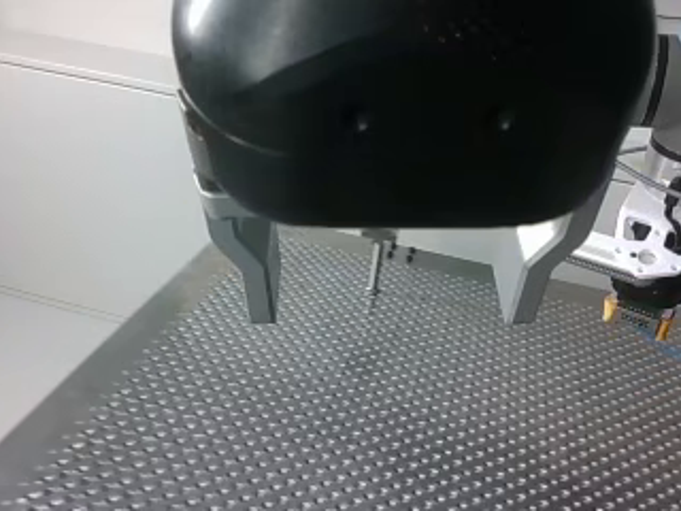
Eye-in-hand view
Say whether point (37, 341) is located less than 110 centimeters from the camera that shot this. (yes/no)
No
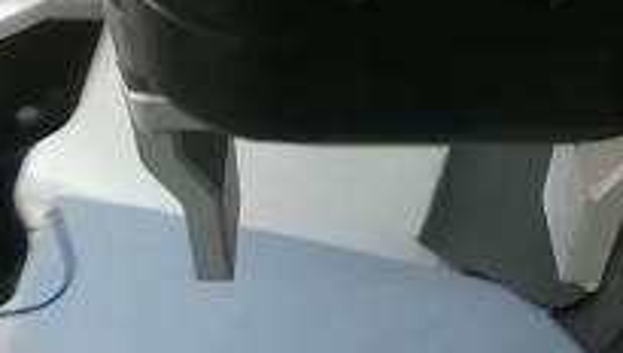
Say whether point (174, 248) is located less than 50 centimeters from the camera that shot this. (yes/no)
No
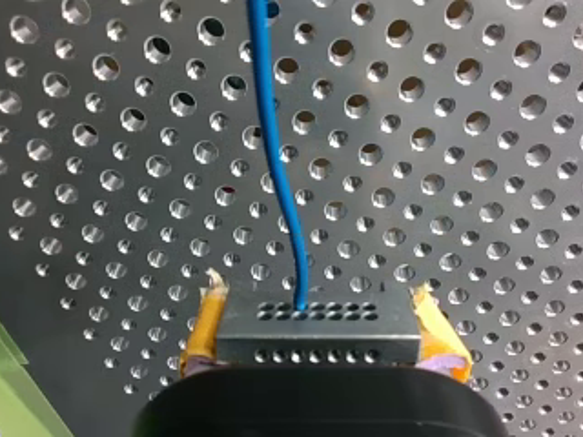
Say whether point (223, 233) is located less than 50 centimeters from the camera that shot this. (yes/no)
Yes
